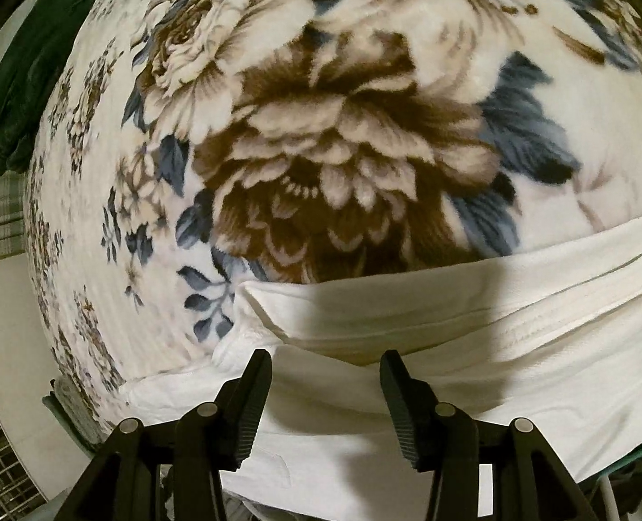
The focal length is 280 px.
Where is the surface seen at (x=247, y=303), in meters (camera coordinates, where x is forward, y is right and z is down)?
(0.180, -0.050, 0.028)

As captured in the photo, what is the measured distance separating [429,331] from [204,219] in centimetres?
16.3

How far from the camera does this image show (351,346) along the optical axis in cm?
15.3

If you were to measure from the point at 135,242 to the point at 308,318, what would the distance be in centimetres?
19.8

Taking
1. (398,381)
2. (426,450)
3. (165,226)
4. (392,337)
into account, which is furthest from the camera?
(165,226)

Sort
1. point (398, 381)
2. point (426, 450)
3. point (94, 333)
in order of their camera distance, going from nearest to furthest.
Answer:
point (426, 450) → point (398, 381) → point (94, 333)

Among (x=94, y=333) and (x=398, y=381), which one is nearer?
(x=398, y=381)

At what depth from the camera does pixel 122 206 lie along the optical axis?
0.230 m

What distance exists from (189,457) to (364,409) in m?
0.121

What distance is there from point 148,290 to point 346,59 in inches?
10.03

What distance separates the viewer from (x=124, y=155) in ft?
0.721

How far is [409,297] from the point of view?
0.434 feet

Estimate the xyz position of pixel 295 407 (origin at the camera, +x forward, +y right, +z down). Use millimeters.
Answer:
(164, -17, 97)

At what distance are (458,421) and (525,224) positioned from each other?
96mm

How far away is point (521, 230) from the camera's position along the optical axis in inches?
4.15

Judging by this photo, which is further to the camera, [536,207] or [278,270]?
[278,270]

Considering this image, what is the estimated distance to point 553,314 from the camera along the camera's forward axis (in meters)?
0.099

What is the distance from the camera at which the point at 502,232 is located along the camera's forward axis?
0.110 meters

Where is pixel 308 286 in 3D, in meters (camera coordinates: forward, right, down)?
(0.158, -0.007, 0.015)

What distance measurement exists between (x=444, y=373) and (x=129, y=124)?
351mm

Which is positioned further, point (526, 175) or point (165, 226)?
point (165, 226)

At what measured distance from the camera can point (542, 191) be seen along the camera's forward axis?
0.319ft

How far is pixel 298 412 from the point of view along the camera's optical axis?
16.3 cm
